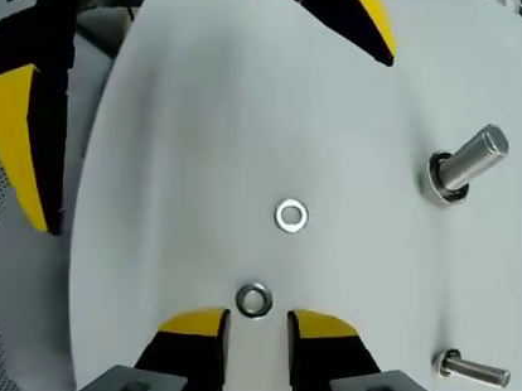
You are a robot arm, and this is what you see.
### How wide does the hand have to open to take the small washer at pixel (290, 226)? Round it. Reply in plain English.
Roughly 0.02 m.

